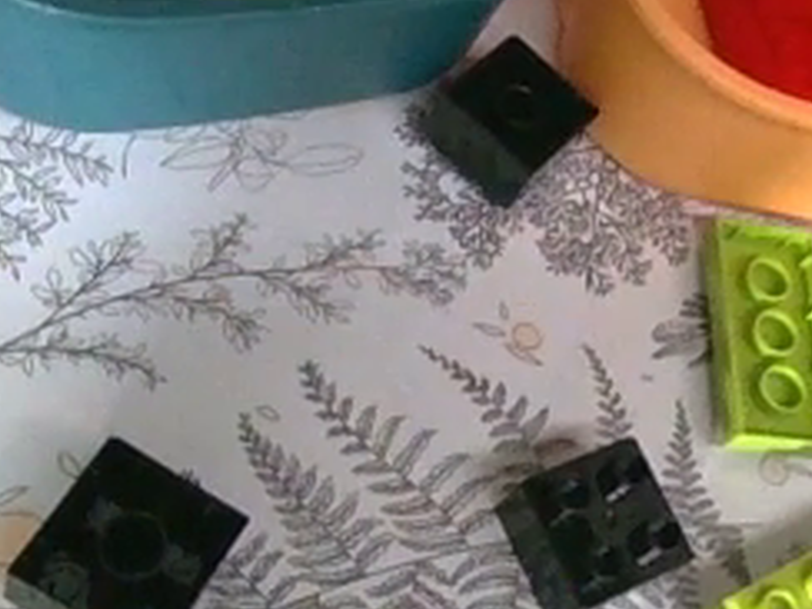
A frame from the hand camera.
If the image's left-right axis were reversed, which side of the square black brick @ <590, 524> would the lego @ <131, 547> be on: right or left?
right
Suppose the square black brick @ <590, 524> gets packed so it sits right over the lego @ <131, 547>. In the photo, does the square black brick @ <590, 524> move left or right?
left
